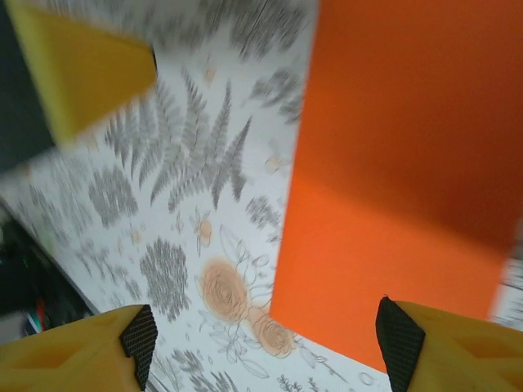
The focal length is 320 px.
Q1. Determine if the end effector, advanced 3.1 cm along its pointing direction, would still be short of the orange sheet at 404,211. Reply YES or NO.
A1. YES

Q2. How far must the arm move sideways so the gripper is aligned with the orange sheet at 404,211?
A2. 6.1 cm right

